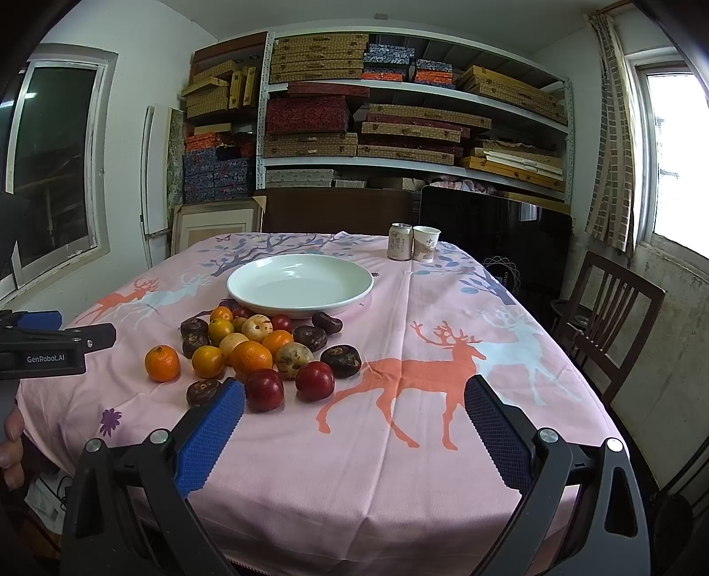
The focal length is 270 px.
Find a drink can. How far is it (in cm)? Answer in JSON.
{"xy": [399, 232], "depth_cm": 67.3}
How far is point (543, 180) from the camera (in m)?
1.208
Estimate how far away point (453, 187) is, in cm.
135.4
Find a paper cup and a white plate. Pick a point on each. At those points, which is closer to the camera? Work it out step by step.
Paper cup: pixel (424, 235), depth ≈ 65.7 cm
White plate: pixel (294, 285), depth ≈ 50.5 cm
Depths: 50.5 < 65.7
Closer to the camera: white plate
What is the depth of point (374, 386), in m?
0.277
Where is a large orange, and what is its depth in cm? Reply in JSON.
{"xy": [161, 360], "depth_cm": 24.0}
